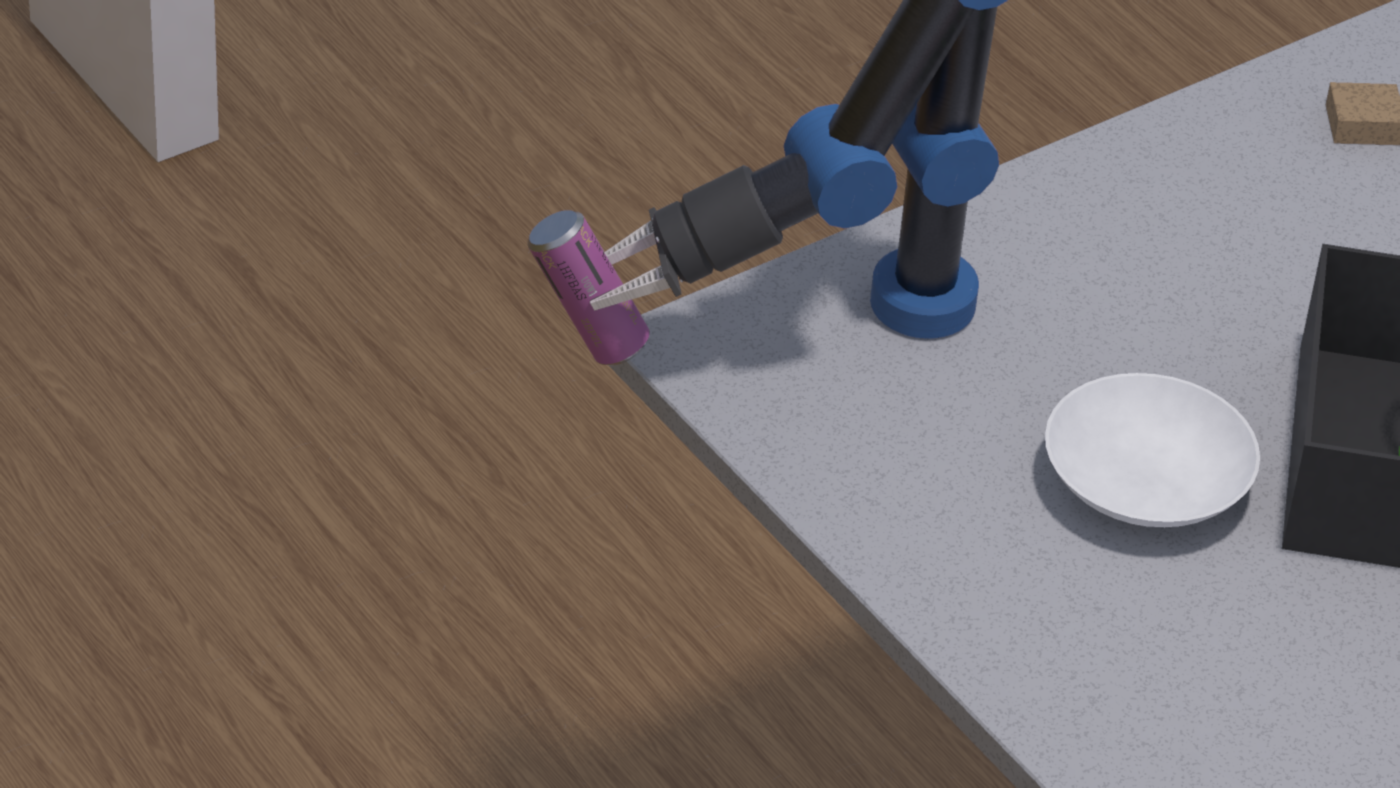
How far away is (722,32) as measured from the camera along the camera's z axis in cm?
536.9

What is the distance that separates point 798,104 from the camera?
5.26 metres

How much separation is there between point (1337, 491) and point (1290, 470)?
106 millimetres

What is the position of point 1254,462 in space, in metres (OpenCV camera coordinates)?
(0.466, 0.058, 3.369)

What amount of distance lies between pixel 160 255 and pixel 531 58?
0.62m

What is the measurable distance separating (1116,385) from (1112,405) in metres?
0.02

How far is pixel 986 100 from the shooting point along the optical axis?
17.365 ft

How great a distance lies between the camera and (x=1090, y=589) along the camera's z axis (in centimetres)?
330.3

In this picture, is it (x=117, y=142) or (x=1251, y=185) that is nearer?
(x=1251, y=185)

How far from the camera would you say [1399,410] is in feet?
11.42

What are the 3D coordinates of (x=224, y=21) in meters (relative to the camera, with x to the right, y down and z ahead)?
(-0.632, -0.495, 5.326)

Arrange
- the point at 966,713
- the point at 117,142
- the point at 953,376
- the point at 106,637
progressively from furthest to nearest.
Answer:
the point at 117,142 → the point at 106,637 → the point at 953,376 → the point at 966,713

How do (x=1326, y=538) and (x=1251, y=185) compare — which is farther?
(x=1251, y=185)

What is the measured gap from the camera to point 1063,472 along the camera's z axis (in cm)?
336.9

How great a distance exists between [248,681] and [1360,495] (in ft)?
5.17

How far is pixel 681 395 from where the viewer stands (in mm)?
3449

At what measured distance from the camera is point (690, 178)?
5140 mm
